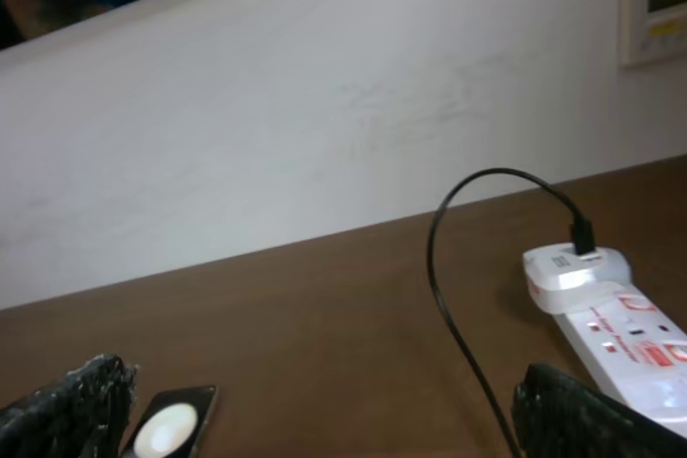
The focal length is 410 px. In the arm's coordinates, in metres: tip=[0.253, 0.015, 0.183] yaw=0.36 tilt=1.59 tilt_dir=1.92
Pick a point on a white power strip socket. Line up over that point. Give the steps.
White power strip socket: pixel (652, 368)
Going straight down, the gripper lands: below the image
Offset right in the image ≈ 0.166 m
Offset up in the image ≈ 0.133 m
Image right, in the arm's axes = (cos(yaw), sin(yaw)) = (cos(0.36), sin(0.36)) = (0.936, 0.352)
Image up, in the arm's axes = (-sin(yaw), cos(yaw)) = (-0.352, 0.936)
Move = offset right * image right + offset up * image up = 0.166 * (0.936, 0.352) + 0.133 * (-0.352, 0.936) = (0.109, 0.183) m
New position = tip + move = (0.253, 0.015) + (0.109, 0.183) = (0.362, 0.198) m
Distance to move = sqrt(0.109^2 + 0.183^2) = 0.213 m
Lined up before moving (within 0.02 m)? 0.213 >= 0.02, so no
